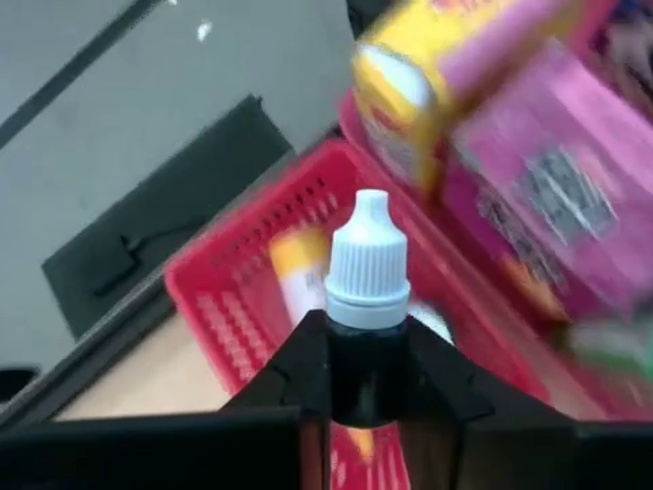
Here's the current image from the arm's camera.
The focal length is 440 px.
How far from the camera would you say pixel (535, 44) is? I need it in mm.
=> 135 millimeters
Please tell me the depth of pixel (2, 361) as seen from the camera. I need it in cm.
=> 121.2 centimeters
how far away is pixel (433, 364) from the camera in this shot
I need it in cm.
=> 7.6 centimeters
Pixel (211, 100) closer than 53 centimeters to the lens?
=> nope
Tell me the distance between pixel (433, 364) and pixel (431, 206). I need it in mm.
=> 137 millimeters
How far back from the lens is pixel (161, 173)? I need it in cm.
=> 67.7 centimeters
